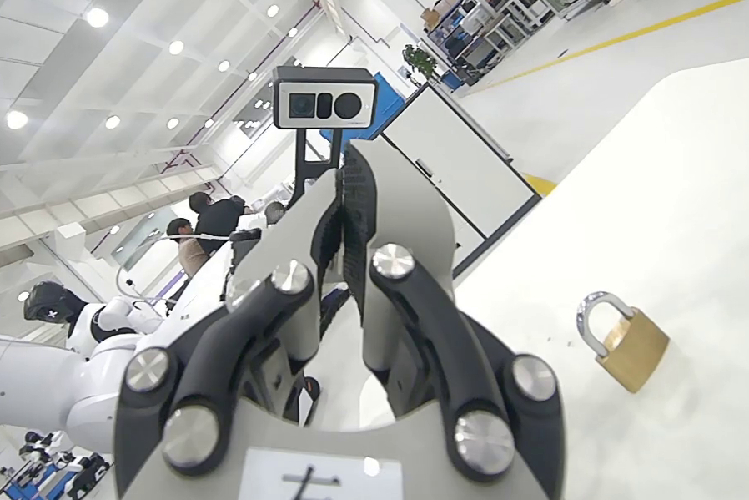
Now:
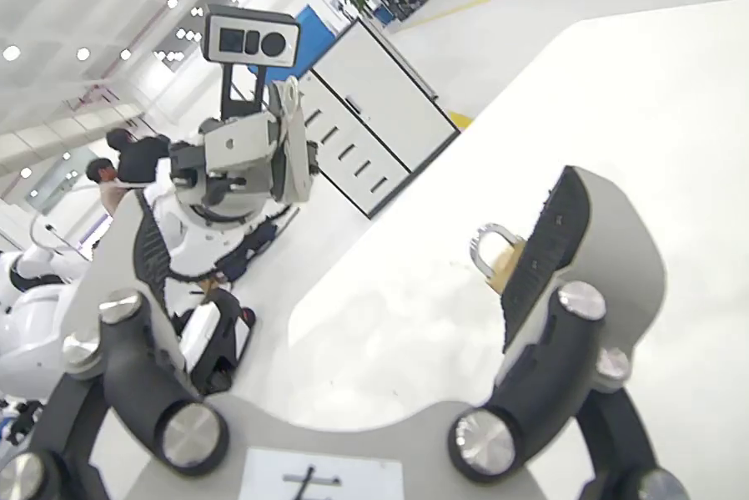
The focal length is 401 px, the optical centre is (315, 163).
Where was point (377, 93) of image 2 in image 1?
[448, 156]
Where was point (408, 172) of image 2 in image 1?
[483, 238]
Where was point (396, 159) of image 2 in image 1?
[470, 225]
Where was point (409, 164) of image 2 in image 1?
[484, 229]
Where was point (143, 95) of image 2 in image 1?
[221, 160]
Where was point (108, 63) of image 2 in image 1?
[194, 131]
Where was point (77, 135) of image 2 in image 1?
[162, 196]
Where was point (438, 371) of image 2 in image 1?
hidden
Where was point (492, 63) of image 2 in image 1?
[573, 125]
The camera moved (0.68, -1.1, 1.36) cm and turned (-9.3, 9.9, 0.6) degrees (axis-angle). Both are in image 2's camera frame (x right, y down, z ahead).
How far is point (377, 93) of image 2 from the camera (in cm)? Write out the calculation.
Same point in image 1: (448, 156)
Lens distortion: small
Corrected for the turn = (448, 156) rotated by (9.3, -9.9, -0.6) degrees = (376, 91)
Parallax in y = 91 − 93 = -2 px, too small to triangulate
Depth ≈ 214.7 cm
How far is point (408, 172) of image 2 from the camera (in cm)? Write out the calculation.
Same point in image 1: (483, 238)
Lens distortion: small
Corrected for the turn = (483, 238) rotated by (9.3, -9.9, -0.6) degrees = (405, 168)
Parallax in y = 168 − 172 = -4 px, too small to triangulate
Depth ≈ 226.0 cm
